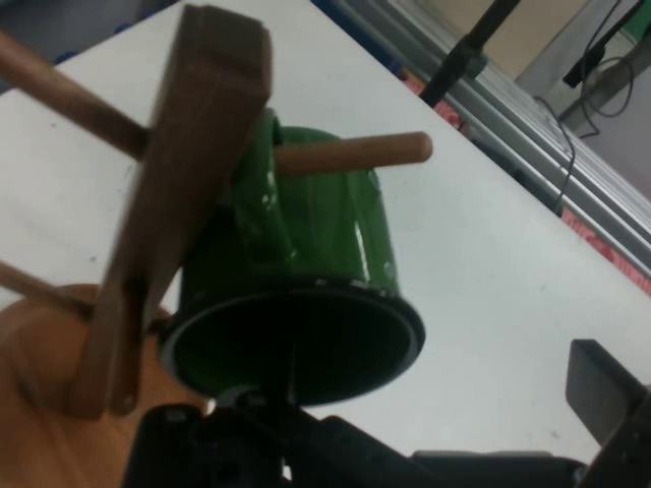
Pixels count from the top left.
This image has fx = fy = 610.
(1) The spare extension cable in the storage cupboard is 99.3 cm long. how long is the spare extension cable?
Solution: 99.3 cm
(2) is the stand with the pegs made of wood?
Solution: yes, looks like wood
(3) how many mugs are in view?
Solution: one
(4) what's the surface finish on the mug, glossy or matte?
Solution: glossy
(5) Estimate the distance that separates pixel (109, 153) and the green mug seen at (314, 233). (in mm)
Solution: 346 millimeters
